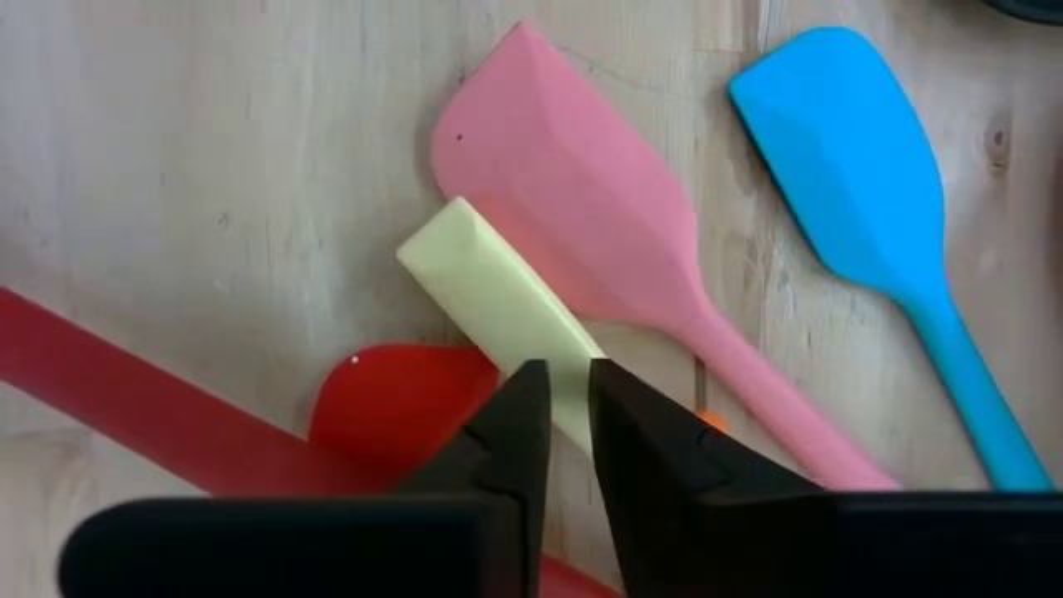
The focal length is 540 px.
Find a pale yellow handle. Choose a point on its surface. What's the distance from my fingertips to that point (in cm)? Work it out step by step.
Where the fingertips would meet: at (581, 387), depth ≈ 10.9 cm
Pale yellow handle: at (497, 284), depth ≈ 10.3 cm
Ahead = object depth - fingertip depth = 10.3 - 10.9 = -0.6 cm
Right of the fingertips ≈ -1.7 cm
Down from the fingertips ≈ -2.1 cm
Straight-line distance = sqrt(ahead^2 + right^2 + down^2) = sqrt((-0.6)^2 + (-1.7)^2 + (-2.1)^2) = 2.8 cm
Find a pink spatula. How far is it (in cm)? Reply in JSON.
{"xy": [580, 216], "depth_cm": 11.1}
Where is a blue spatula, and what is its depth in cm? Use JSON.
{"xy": [856, 183], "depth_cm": 12.3}
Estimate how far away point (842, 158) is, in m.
0.122
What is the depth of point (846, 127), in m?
0.121
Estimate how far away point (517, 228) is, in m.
0.111
